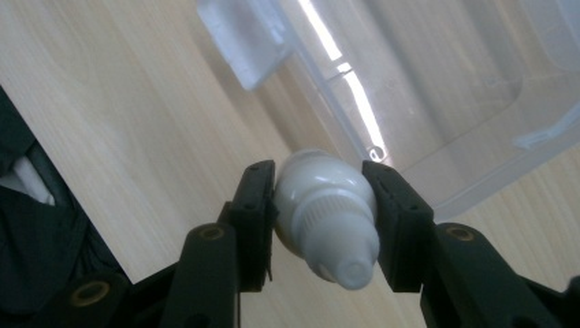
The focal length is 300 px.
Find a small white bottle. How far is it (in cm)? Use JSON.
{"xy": [326, 211], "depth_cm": 7.3}
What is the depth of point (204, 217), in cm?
26.3
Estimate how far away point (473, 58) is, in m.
0.260
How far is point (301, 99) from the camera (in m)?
0.257
